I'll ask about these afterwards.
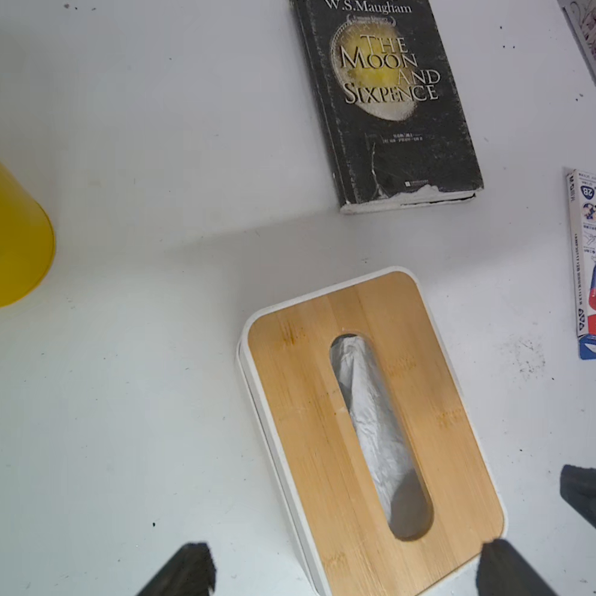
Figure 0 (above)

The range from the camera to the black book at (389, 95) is 39.6 cm.
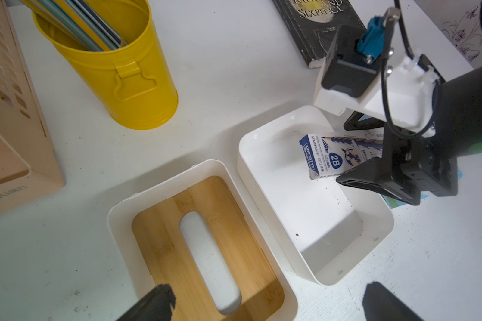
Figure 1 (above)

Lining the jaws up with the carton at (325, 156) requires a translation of 6.2 cm to the right and 0.7 cm up.
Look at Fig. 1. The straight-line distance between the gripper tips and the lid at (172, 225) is 18.3 cm.
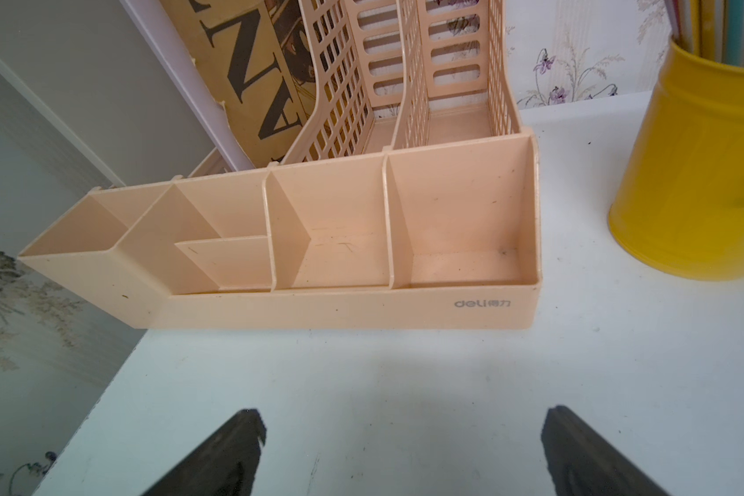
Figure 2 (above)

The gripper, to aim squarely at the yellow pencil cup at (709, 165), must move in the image up.
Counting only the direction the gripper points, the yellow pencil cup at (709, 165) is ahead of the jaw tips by 8.8 cm.
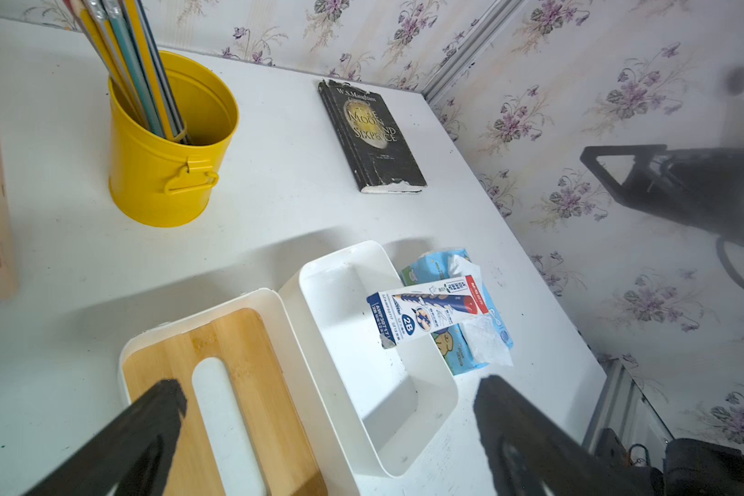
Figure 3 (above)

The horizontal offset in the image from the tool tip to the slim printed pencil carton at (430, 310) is 10.5 cm to the right.
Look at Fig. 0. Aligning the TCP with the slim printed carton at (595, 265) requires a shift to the right.
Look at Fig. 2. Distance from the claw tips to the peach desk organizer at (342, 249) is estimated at 14.6 cm.
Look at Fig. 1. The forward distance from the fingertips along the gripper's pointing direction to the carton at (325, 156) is 14.7 cm.
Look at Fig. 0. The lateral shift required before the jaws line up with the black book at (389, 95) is 4.0 cm to the right.
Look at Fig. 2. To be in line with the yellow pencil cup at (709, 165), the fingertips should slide 15.3 cm to the right.
